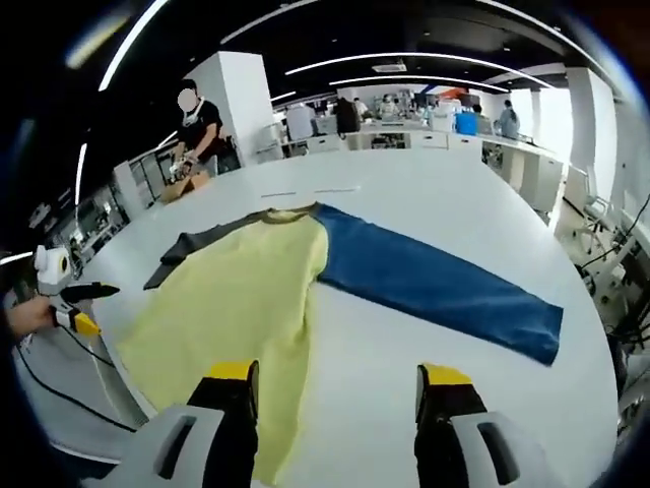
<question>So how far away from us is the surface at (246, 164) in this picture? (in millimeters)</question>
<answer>roughly 2481 millimeters</answer>
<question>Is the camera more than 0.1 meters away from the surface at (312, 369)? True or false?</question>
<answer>true</answer>
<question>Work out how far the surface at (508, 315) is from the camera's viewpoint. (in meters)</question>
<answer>roughly 0.164 meters</answer>
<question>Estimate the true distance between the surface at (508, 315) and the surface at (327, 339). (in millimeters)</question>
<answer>roughly 190 millimeters</answer>
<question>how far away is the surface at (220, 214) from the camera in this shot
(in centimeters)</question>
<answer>roughly 55.5 centimeters</answer>
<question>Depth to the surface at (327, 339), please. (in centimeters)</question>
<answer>roughly 19.6 centimeters</answer>
